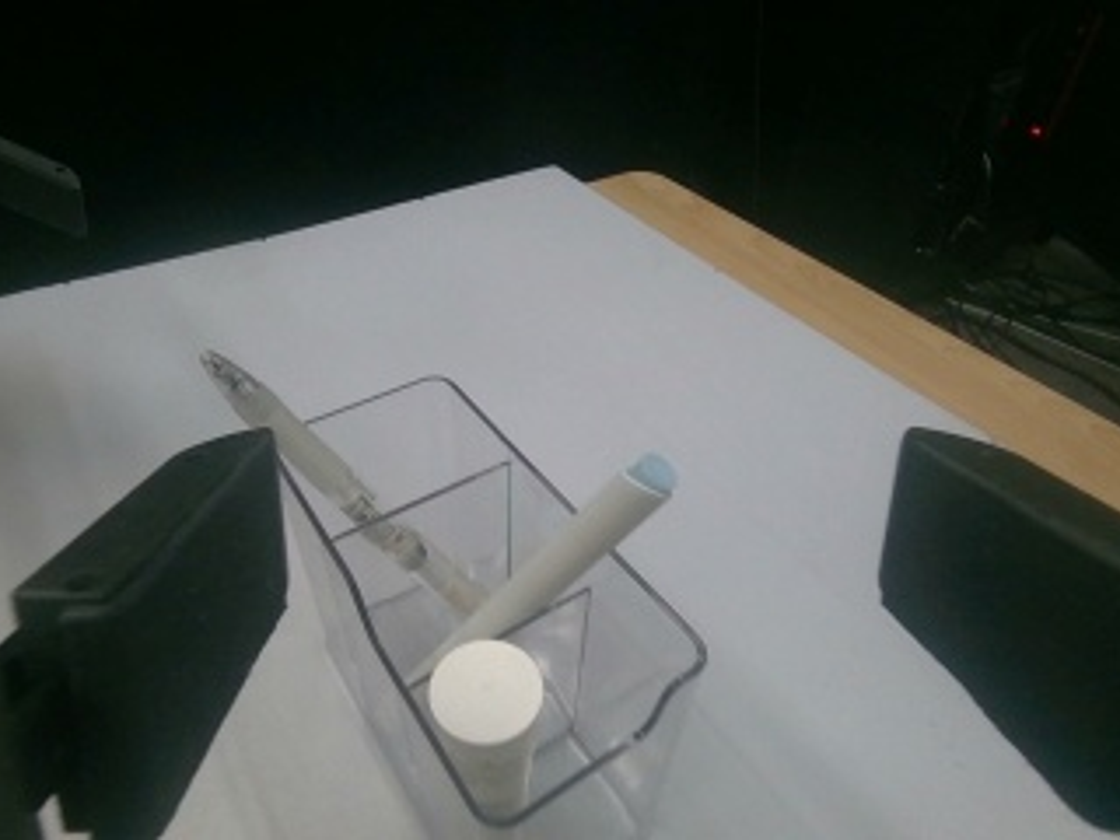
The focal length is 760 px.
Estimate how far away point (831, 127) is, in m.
1.610
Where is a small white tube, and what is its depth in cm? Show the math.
Position in the image: (484, 691)
Edges: (439, 728), (533, 728)
Apparent size = 533 − 439 = 94 px
True size ≈ 2.1 cm
Distance = focal length × true size ÷ apparent size = 760 × 2.1 ÷ 94 = 17.0 cm
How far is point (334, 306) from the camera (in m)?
0.467
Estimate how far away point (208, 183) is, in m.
0.888
